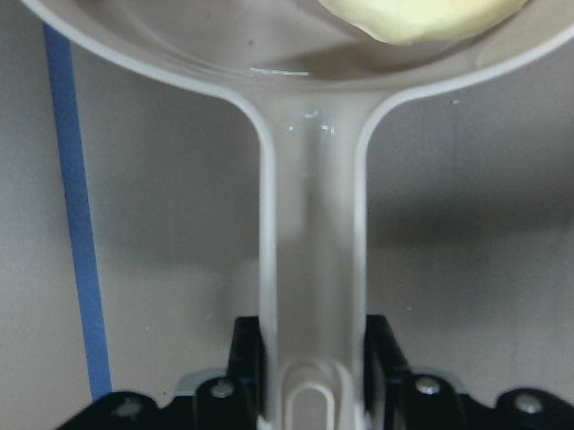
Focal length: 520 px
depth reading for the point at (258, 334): 14 cm
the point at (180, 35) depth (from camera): 19 cm
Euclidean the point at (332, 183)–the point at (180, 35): 9 cm
